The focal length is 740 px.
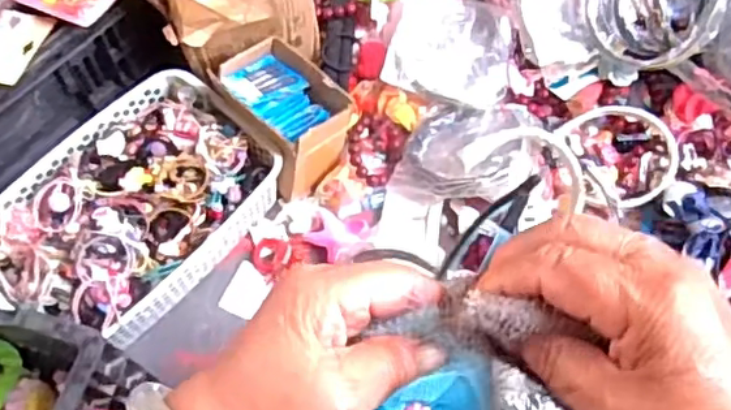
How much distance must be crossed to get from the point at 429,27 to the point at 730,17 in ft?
1.221

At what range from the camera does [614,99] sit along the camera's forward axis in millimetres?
927

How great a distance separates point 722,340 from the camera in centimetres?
24.2

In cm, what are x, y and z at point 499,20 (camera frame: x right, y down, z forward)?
(16.9, -23.4, 92.3)

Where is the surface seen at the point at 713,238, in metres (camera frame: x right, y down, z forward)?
(0.389, 0.038, 0.814)

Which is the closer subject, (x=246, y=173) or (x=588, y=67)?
(x=246, y=173)

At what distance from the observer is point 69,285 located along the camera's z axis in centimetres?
74.4

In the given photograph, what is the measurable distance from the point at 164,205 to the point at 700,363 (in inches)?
24.79

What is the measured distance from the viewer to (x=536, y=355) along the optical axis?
278 mm

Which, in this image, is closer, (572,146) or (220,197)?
(220,197)

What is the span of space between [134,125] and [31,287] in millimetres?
200

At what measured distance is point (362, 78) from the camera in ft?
3.085

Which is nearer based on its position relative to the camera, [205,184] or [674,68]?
[205,184]

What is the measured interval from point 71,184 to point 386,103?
0.367 meters

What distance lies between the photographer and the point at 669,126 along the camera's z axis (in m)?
0.889

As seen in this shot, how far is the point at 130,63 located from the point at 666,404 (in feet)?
2.539

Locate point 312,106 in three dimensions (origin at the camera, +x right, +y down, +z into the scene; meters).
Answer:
(-0.060, -0.111, 0.836)

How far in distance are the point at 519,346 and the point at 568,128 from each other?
2.200 ft

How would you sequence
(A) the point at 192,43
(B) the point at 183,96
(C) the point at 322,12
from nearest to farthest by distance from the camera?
(A) the point at 192,43 < (B) the point at 183,96 < (C) the point at 322,12

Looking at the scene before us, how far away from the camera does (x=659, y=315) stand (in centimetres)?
23.8

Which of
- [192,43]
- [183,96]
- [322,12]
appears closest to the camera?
[192,43]

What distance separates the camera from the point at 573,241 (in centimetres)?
26.8

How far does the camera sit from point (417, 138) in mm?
884
